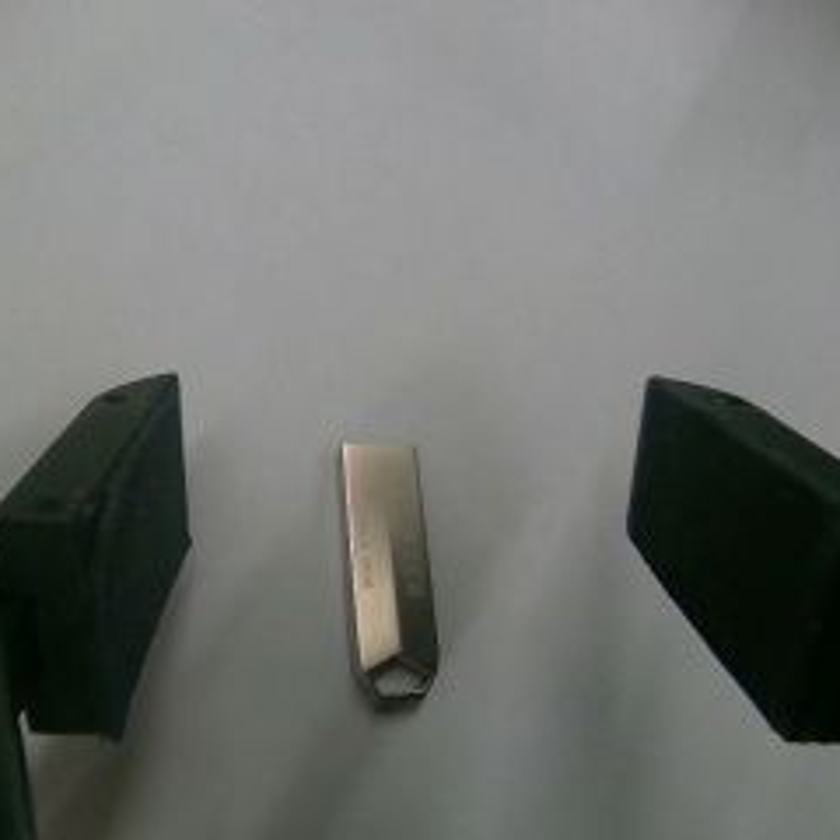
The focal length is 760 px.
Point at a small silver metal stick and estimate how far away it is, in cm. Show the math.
Location: (390, 568)
Edges: (381, 447), (397, 705)
Apparent size = √((397 − 381)² + (705 − 447)²) = 258 px
Actual size ≈ 4.0 cm
Distance from the camera = focal length × actual size ÷ apparent size = 760 × 4.0 ÷ 258 = 11.8 cm
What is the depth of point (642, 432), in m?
0.10
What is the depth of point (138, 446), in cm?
7.9
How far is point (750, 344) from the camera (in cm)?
15.0
